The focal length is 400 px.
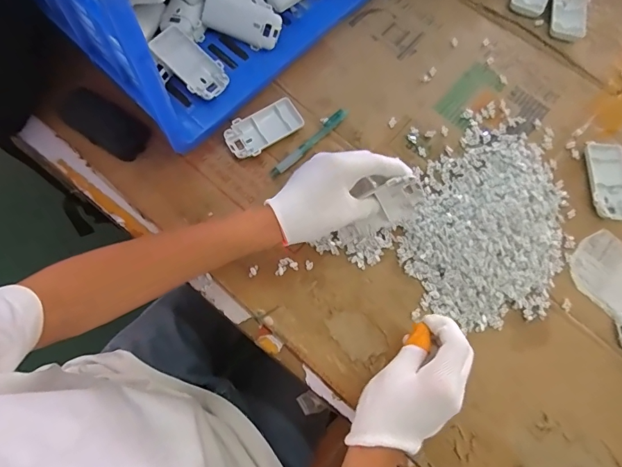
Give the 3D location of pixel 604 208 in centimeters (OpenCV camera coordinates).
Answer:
(34.1, -3.0, 49.7)

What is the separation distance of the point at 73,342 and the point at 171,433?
22.9 centimetres

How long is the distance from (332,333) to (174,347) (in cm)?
20.4

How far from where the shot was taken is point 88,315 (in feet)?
1.225

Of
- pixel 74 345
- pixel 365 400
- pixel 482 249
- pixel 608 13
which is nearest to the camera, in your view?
pixel 365 400

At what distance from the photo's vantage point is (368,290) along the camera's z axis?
0.460 meters

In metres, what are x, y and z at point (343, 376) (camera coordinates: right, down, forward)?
(0.034, 0.154, 0.438)

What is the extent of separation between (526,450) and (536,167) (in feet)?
1.030

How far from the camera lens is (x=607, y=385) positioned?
452mm

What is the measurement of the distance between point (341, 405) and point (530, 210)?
300mm

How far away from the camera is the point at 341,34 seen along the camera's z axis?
548 mm

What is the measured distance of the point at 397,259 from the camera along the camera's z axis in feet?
1.542

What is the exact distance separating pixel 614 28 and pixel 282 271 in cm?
56.5

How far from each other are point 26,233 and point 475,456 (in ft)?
3.197

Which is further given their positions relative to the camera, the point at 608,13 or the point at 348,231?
the point at 608,13

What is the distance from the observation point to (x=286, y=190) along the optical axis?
39.3 cm

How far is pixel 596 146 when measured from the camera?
51.1 cm

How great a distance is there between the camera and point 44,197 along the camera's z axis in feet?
2.832

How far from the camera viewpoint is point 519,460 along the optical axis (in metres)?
0.422

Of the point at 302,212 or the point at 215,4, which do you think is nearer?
the point at 302,212

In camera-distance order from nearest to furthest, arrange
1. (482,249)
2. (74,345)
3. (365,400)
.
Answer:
(365,400) < (482,249) < (74,345)

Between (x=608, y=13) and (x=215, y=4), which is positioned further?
(x=608, y=13)

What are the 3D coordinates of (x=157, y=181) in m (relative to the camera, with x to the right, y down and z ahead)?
(-0.186, -0.062, 0.475)
